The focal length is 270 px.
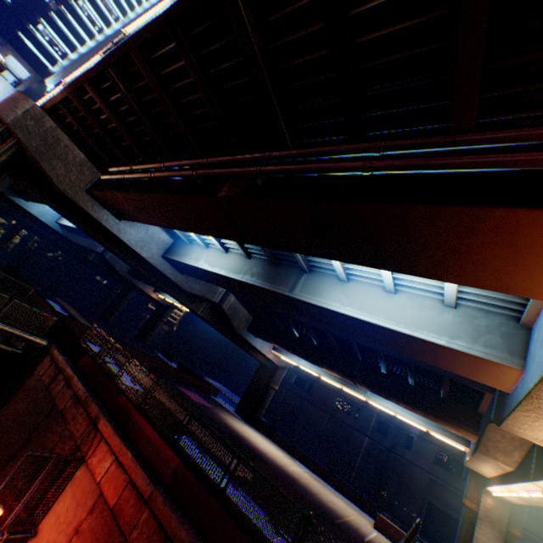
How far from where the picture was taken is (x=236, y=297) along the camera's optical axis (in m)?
23.9

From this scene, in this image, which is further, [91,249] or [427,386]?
[91,249]

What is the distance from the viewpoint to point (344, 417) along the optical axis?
36625mm

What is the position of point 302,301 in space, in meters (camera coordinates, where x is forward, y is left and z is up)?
(11.00, -1.25, -1.22)

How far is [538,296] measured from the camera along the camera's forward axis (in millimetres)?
4566

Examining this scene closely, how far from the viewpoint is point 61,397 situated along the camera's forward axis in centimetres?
1301

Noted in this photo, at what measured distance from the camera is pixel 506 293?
487 centimetres

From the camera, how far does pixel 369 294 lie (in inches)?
383

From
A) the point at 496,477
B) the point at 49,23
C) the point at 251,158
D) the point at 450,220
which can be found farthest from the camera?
the point at 49,23

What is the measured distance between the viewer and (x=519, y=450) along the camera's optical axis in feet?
38.0

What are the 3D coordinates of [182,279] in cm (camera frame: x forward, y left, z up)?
(1922, 628, -57)

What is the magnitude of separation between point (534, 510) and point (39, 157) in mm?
47132

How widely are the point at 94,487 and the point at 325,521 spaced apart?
11921 mm

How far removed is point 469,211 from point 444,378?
13681mm

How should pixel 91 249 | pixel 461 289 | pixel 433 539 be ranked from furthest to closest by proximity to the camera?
1. pixel 91 249
2. pixel 433 539
3. pixel 461 289

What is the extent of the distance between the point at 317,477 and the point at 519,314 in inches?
958

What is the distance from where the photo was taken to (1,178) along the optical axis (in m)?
12.5

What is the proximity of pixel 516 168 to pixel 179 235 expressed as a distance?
15.6m

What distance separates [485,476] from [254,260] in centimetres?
2277

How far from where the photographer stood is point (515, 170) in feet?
12.7

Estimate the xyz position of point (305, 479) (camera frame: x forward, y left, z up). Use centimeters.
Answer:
(2066, -255, -1585)

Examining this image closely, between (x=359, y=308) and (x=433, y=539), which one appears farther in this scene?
(x=433, y=539)

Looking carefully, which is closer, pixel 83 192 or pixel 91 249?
pixel 83 192
